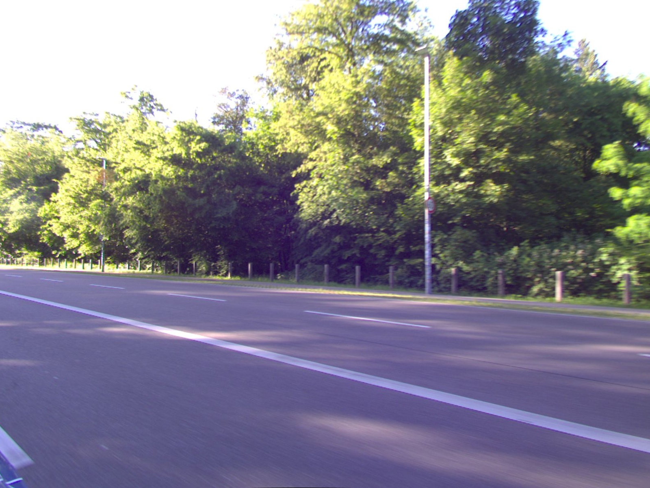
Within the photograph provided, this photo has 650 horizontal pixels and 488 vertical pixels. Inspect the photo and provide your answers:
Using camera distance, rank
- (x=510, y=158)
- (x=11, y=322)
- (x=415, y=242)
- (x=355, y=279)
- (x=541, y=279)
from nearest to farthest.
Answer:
(x=11, y=322)
(x=541, y=279)
(x=510, y=158)
(x=415, y=242)
(x=355, y=279)

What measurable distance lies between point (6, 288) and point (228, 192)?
10.9 meters

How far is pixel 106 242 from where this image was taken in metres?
31.6

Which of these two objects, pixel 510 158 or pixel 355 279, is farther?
pixel 355 279

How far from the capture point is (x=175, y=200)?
68.1 feet

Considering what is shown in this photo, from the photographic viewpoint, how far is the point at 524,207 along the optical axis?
16.7 m

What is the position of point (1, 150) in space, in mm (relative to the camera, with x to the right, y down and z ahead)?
(-32840, -9207, 39419)

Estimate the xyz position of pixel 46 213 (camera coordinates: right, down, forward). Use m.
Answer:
(-30.60, -3.28, 42.86)

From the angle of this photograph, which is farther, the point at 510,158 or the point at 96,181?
the point at 96,181

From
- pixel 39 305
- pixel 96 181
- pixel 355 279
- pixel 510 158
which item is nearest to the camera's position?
pixel 39 305

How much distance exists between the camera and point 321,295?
1216 centimetres

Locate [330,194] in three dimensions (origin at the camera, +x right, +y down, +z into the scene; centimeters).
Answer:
(21, -212, 1810)

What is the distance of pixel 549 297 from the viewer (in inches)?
507

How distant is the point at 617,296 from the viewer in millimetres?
12454

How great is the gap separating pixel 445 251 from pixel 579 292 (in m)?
4.70

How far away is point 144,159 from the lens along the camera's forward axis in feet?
83.2

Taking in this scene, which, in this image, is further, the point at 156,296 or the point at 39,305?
the point at 156,296

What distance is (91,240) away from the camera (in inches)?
1241

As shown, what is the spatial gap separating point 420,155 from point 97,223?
22539 mm

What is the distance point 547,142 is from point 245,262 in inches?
635

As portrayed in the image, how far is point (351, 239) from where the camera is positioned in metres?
18.6

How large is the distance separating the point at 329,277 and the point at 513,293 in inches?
306

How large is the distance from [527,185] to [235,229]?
46.0 feet
